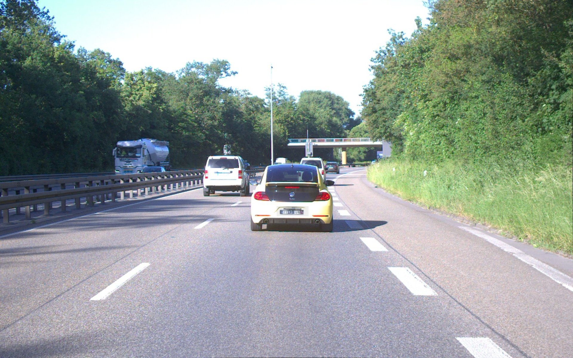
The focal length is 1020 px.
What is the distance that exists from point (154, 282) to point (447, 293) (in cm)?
358

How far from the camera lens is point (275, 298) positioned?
11.4m

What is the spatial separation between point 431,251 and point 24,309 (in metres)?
8.71

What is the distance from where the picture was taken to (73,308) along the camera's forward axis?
10.4 metres

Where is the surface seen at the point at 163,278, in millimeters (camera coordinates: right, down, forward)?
(-1550, 1308, 13051)

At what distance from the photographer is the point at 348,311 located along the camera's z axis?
10.5 metres

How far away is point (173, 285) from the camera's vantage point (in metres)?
12.3

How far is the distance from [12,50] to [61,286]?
6397 centimetres

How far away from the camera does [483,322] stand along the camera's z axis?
9888 mm

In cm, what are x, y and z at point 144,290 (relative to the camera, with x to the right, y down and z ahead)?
(-163, 133, 1184)

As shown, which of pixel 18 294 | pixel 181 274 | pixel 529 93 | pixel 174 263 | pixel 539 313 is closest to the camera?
pixel 539 313

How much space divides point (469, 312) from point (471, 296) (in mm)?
1278

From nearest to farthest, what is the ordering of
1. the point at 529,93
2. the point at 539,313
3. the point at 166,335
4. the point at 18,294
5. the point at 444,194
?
the point at 166,335 → the point at 539,313 → the point at 18,294 → the point at 444,194 → the point at 529,93

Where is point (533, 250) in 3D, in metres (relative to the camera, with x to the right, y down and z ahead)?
(4.33, 1.30, 17.81)

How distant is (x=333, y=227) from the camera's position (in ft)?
69.3

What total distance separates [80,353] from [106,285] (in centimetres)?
423

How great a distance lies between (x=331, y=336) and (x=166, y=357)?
5.49 feet

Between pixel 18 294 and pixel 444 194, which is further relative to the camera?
pixel 444 194

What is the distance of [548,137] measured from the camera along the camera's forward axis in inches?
1399

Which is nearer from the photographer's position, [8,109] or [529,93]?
[529,93]

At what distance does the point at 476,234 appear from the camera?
21.4 m

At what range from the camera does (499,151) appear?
41658 millimetres

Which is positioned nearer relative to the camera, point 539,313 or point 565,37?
point 539,313
